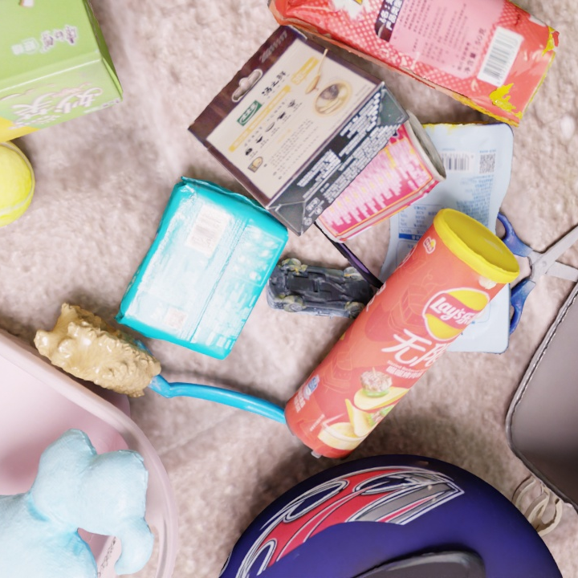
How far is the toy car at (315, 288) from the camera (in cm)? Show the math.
Edge pixels: (268, 281), (373, 296)
Real size parallel to the image plane ≈ 8.5 cm
Apparent size = √((373 − 268)² + (296 − 281)²) = 106 px
Focal length ≈ 740 px
Depth = focal length × real size ÷ apparent size = 740 × 8.5 ÷ 106 = 59.3 cm
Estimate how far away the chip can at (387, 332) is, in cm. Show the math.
Edge pixels: (490, 229), (295, 437)
Real size parallel to the image plane ≈ 21.8 cm
Apparent size = √((490 − 295)² + (437 − 229)²) = 285 px
Depth = focal length × real size ÷ apparent size = 740 × 21.8 ÷ 285 = 56.6 cm
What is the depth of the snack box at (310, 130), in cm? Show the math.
Edge pixels: (353, 62), (241, 185)
Real size parallel to the image plane ≈ 11.9 cm
Apparent size = √((353 − 241)² + (185 − 62)²) = 166 px
Depth = focal length × real size ÷ apparent size = 740 × 11.9 ÷ 166 = 53.0 cm
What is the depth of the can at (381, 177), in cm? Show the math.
Edge pixels: (425, 130), (331, 239)
Real size parallel to the image plane ≈ 10.7 cm
Apparent size = √((425 − 331)² + (239 − 130)²) = 144 px
Depth = focal length × real size ÷ apparent size = 740 × 10.7 ÷ 144 = 55.0 cm
